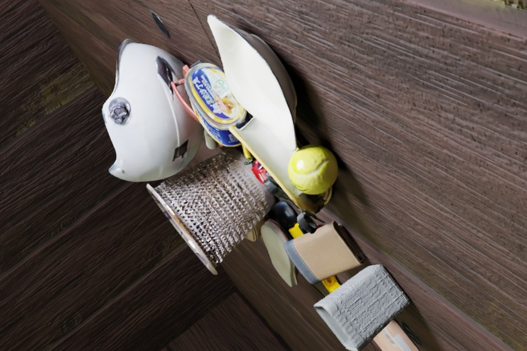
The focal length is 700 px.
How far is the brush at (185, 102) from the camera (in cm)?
118.0
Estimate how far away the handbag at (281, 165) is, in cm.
103.9
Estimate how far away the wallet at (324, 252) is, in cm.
114.0
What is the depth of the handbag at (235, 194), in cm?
157.0
